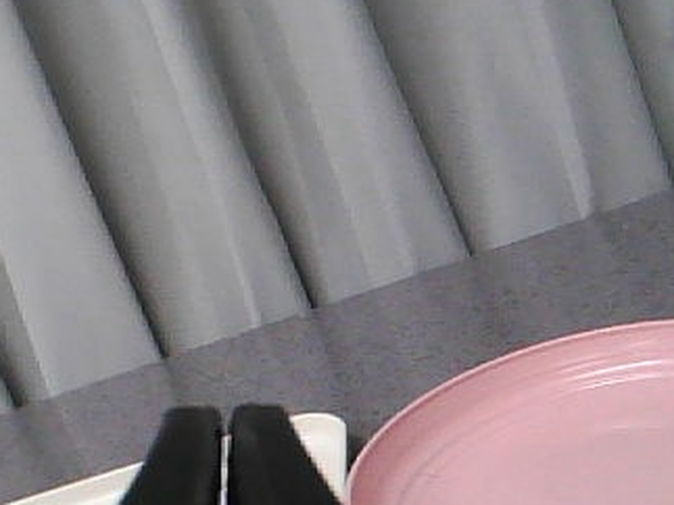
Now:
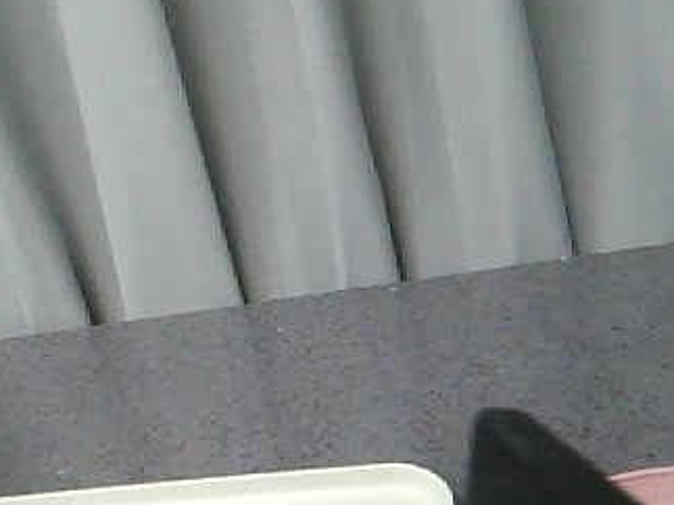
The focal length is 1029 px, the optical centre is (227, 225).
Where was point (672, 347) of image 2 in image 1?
[560, 292]
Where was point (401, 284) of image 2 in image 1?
[312, 311]
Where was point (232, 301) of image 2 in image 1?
[151, 358]
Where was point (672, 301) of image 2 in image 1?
[561, 265]
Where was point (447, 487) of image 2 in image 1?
[343, 422]
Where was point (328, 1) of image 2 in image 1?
[193, 44]
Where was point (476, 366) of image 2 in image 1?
[380, 348]
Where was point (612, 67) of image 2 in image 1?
[467, 72]
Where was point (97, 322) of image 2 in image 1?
[20, 405]
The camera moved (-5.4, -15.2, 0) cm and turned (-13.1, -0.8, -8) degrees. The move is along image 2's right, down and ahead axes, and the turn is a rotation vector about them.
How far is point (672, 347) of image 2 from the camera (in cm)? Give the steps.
In image 1: (560, 292)
Lens distortion: small
Without the rotation = (560, 292) rotated by (13.1, 0.8, 8) degrees = (582, 103)
Shift in y = 103 − 347 = -244 px
Pixels from centre = 103 − 225 = -122 px
Depth = (focal length × move down − pixels from centre × move ahead) ÷ shift = (1029 × (-15.2) − (-122) × 0) ÷ (-244) = (-15640.8 − 0) ÷ (-244) = -15640.8 ÷ (-244) = 64.1 cm
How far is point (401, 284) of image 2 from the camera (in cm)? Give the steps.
In image 1: (312, 311)
Lens distortion: small
Without the rotation = (312, 311) rotated by (13.1, 0.8, 8) degrees = (331, 87)
Shift in y = 87 − 284 = -197 px
Pixels from centre = 87 − 225 = -138 px
Depth = (focal length × move down − pixels from centre × move ahead) ÷ shift = (1029 × (-15.2) − (-138) × 0) ÷ (-197) = (-15640.8 − 0) ÷ (-197) = -15640.8 ÷ (-197) = 79.4 cm
